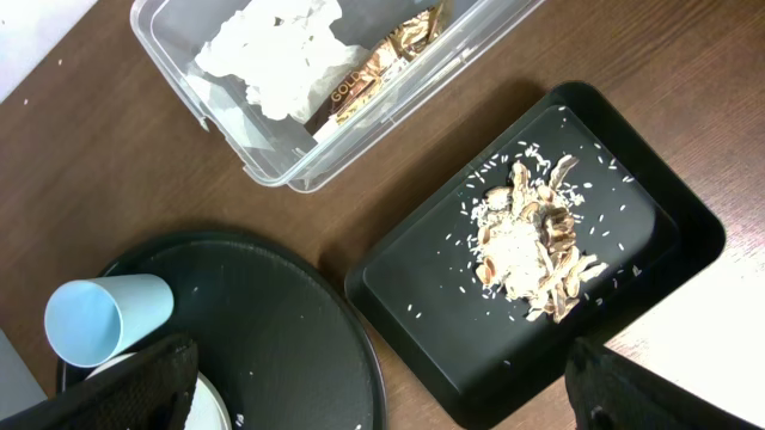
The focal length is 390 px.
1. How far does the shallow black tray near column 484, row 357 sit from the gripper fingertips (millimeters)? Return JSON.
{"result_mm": 309}
